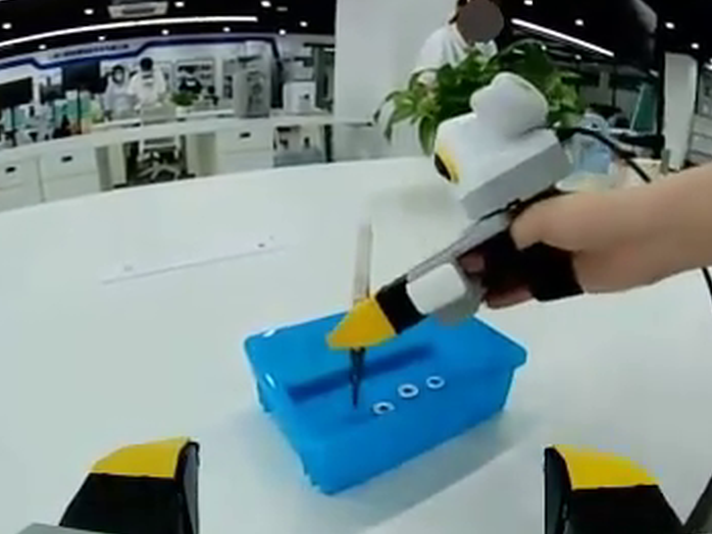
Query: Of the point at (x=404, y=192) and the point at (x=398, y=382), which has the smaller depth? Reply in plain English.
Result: The point at (x=398, y=382) is nearer.
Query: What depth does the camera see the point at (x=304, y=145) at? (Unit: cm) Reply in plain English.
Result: That's 402.2 centimetres.
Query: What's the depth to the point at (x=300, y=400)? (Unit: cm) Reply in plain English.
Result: The camera is 31.2 centimetres from the point at (x=300, y=400).
